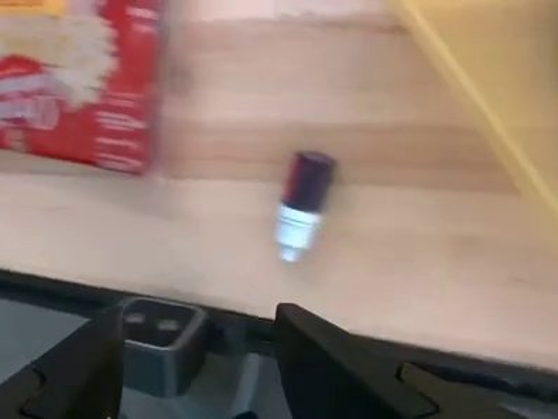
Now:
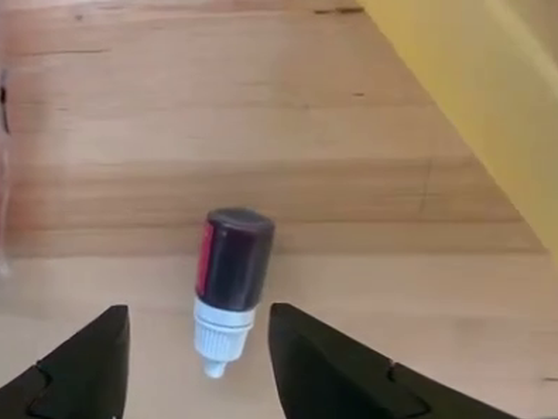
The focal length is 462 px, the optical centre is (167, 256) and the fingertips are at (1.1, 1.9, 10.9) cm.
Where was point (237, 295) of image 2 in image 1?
[308, 202]
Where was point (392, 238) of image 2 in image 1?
[417, 176]
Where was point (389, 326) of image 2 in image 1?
[408, 237]
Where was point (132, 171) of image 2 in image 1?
[247, 124]
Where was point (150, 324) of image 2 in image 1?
[247, 227]
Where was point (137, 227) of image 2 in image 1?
[247, 160]
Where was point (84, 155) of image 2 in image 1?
[217, 113]
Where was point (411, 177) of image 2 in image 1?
[435, 137]
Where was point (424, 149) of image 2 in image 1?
[445, 119]
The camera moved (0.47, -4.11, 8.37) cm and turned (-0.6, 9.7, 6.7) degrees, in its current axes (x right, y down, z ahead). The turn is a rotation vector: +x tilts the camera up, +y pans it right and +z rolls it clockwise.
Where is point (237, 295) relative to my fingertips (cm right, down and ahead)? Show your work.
In image 1: (308, 202)
Lens distortion: small
Without the rotation = (308, 202) rotated by (0.6, -9.7, -6.7) degrees = (219, 188)
Disparity in y = 188 − 295 = -107 px
Pixels from centre = 188 − 256 = -68 px
Depth = (focal length × move down − pixels from centre × move ahead) / disparity = (462 × (-4.11) − (-68) × 8.37) / (-107) = (-1898.82 − (-569.16)) / (-107) = -1329.66 / (-107) = 12.4 cm
Right of the camera = (x − centre x) × depth / focal length = (237 − 167) × 12.4 / 462 = 1.9 cm
Down from the camera = (y − centre y) × depth / focal length = (295 − 256) × 12.4 / 462 = 1.0 cm
Offset = (right, down, depth) − fingertips = (1.9, 1.0, 12.4) − (1.1, 1.9, 10.9) = (0.8, -0.9, 1.5) cm
Would the fingertips close on that exact spot? no
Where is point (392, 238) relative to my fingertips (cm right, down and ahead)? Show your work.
In image 1: (417, 176)
Lens distortion: small
Without the rotation = (417, 176) rotated by (0.6, -9.7, -6.7) degrees = (314, 154)
Disparity in y = 154 − 238 = -84 px
Pixels from centre = 154 − 256 = -102 px
Depth = (focal length × move down − pixels from centre × move ahead) / disparity = (462 × (-4.11) − (-102) × 8.37) / (-84) = (-1898.82 − (-853.74)) / (-84) = -1045.08 / (-84) = 12.4 cm
Right of the camera = (x − centre x) × depth / focal length = (392 − 167) × 12.4 / 462 = 6.0 cm
Down from the camera = (y − centre y) × depth / focal length = (238 − 256) × 12.4 / 462 = -0.5 cm
Offset = (right, down, depth) − fingertips = (6.0, -0.5, 12.4) − (1.1, 1.9, 10.9) = (4.9, -2.4, 1.5) cm
Would the fingertips close on that exact spot? no
